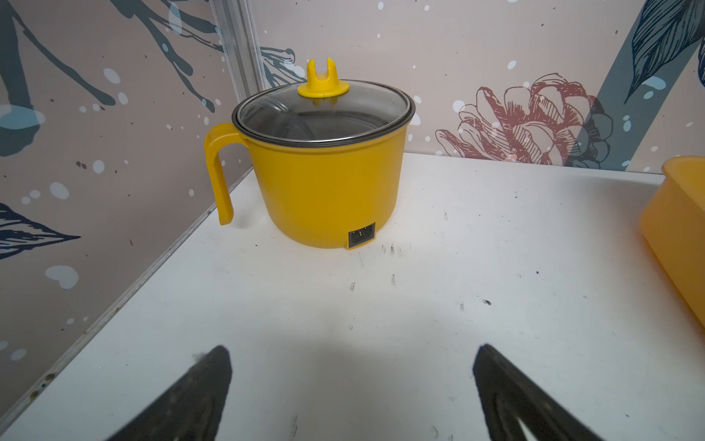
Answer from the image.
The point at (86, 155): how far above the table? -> 0.091 m.
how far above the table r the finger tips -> 0.099 m.
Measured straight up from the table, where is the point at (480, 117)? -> 0.047 m.
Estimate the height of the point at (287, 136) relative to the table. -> 0.121 m.
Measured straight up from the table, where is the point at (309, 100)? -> 0.131 m.
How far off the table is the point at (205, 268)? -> 0.000 m.
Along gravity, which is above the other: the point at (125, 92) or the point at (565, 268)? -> The point at (125, 92).
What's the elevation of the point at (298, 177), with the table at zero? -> 0.090 m.
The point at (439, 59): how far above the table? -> 0.123 m.
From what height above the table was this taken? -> 0.199 m.
